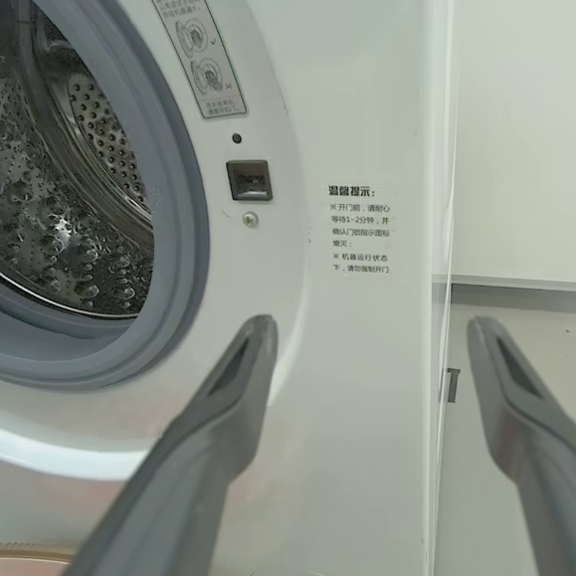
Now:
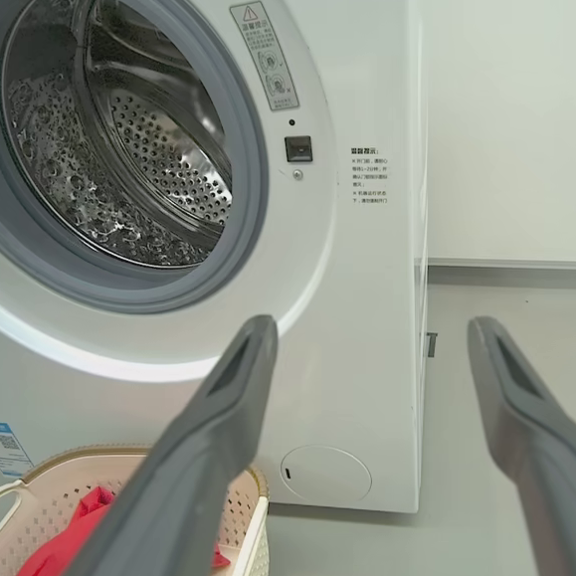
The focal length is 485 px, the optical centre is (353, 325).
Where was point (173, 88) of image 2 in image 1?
hidden
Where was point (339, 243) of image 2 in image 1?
[314, 326]
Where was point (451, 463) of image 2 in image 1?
[471, 557]
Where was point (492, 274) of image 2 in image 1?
[526, 292]
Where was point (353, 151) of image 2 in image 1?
[333, 191]
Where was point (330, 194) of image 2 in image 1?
[300, 254]
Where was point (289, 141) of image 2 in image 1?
[235, 168]
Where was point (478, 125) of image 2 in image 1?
[517, 121]
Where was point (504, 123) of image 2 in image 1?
[551, 119]
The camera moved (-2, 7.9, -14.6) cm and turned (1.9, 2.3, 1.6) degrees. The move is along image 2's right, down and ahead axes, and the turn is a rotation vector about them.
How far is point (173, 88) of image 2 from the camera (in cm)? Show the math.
Match in image 1: hidden, so can't triangulate
Depth ~ 75.5 cm
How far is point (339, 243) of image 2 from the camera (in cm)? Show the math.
Match in image 1: (314, 326)
Lens distortion: small
Corrected for the turn = (314, 326) rotated by (-1.9, -2.3, -1.6) degrees = (295, 343)
Disparity in y = 343 - 243 = 100 px
Pixels from centre = 343 - 325 = 18 px
Depth = (focal length * move down - pixels from centre * move ahead) / disparity = (485 * 7.9 - 18 * (-14.6)) / 100 = (3831.5 - (-262.8)) / 100 = 4094.3 / 100 = 40.9 cm
